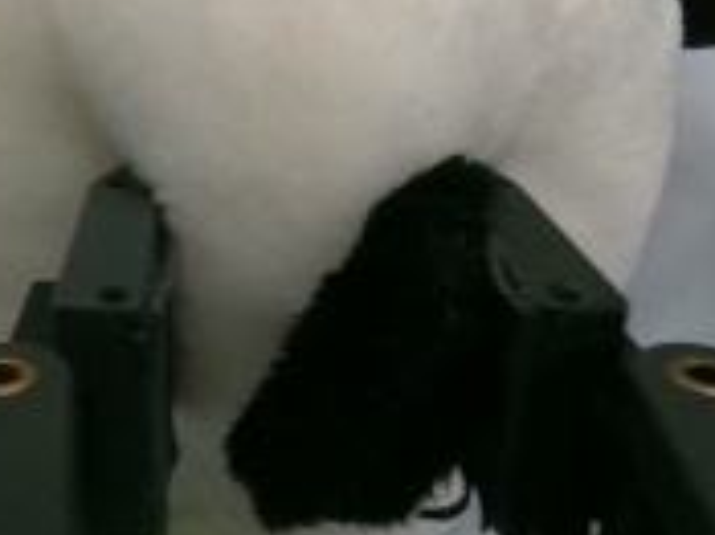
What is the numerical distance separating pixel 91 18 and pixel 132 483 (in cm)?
4.8

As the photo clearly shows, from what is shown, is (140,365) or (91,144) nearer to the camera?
(140,365)

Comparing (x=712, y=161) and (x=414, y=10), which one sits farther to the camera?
(x=712, y=161)

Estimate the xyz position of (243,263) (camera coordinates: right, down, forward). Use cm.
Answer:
(-1.2, 0.0, 9.5)

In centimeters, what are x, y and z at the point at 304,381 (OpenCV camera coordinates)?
(-0.6, 1.2, 9.5)

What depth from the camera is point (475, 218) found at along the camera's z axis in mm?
94

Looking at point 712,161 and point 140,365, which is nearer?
point 140,365

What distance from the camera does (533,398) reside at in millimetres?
79

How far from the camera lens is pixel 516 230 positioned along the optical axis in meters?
0.092

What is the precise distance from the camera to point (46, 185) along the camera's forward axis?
0.349 feet

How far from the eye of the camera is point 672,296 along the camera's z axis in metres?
0.288

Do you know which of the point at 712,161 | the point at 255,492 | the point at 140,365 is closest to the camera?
the point at 140,365

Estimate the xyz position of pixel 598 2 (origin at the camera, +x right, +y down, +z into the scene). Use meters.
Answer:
(0.026, -0.030, 0.101)

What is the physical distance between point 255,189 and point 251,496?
35mm

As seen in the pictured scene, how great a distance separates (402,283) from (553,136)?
0.098ft

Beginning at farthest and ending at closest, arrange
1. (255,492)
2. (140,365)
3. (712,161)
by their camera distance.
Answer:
1. (712,161)
2. (255,492)
3. (140,365)

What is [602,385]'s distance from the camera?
0.261 feet

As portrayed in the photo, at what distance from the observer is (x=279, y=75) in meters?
0.091

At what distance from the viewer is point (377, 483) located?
0.093 m

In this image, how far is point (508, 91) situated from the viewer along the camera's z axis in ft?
0.323

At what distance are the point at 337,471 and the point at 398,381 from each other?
0.040 ft

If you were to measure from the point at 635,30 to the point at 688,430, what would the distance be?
55mm

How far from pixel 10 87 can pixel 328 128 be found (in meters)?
0.040
